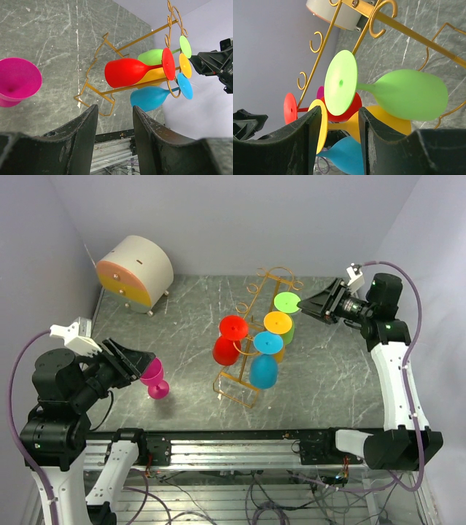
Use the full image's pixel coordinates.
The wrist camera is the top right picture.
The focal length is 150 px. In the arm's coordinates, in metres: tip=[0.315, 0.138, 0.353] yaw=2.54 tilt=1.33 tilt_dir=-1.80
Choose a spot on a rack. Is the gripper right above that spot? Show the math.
Rack: pixel (405, 27)
Spot straight below the gripper: (346, 107)
Gap right in the image ≈ 0.014 m
Gap up in the image ≈ 0.125 m
Image right, in the arm's axes = (cos(yaw), sin(yaw)) = (cos(2.54), sin(2.54)) = (-0.824, 0.566)
Image up, in the arm's axes = (-sin(yaw), cos(yaw)) = (-0.566, -0.824)
Move = gap right × image right + gap up × image up = 0.014 × (-0.824, 0.566) + 0.125 × (-0.566, -0.824) = (-0.082, -0.095) m
Goal = tip + move = (0.315, 0.138) + (-0.082, -0.095) = (0.233, 0.043) m
Distance to move = √((-0.082)² + (-0.095)²) = 0.125 m
Lined up (within 0.02 m)? 0.125 ≥ 0.02, so no
